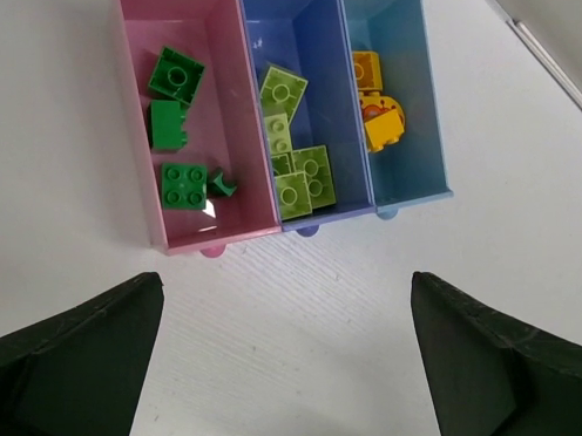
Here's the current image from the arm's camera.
> Suppose the dark green bricks at x=176, y=74 got nudged directly away from the orange-yellow bricks at x=384, y=121. Would it move to the right or left in the image?
left
> Cutting a strip off one side of this photo to lose the lime bricks at x=283, y=88 but keep the dark green bricks at x=176, y=74, which side should I cut, right or left?
right
> A person stands across from the camera looking straight at it. To that person, is the orange-yellow bricks at x=384, y=121 on the left or right side of the lime bricks at x=283, y=88?
left
